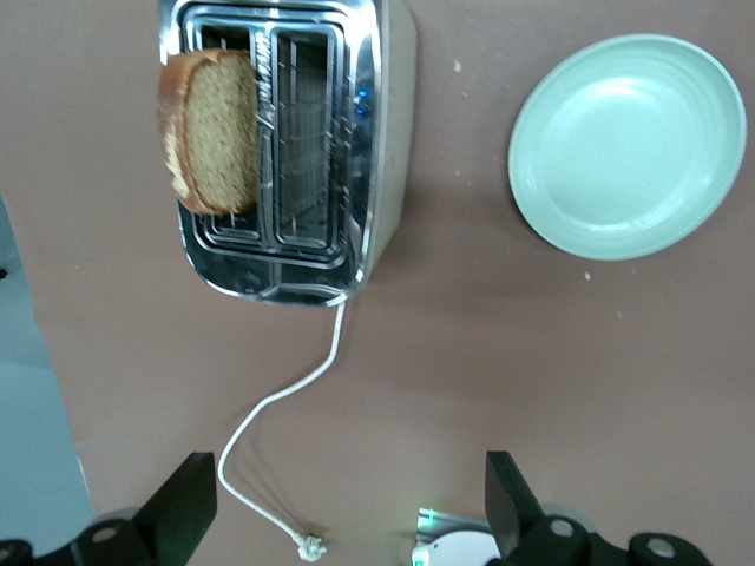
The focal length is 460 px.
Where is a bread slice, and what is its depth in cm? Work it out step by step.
Pixel: (208, 87)
Edge pixels: (206, 50), (210, 214)
Span in pixels = √((210 − 206)² + (214 − 50)²) = 164 px
Real span ≈ 10.1 cm
Depth = focal length × real span / span in pixels = 460 × 10.1 / 164 = 28.3 cm
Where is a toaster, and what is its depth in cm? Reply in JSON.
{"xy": [334, 64], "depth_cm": 28.6}
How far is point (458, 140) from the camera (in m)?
0.46
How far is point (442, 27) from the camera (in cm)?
42.4
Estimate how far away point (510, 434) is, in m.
0.59
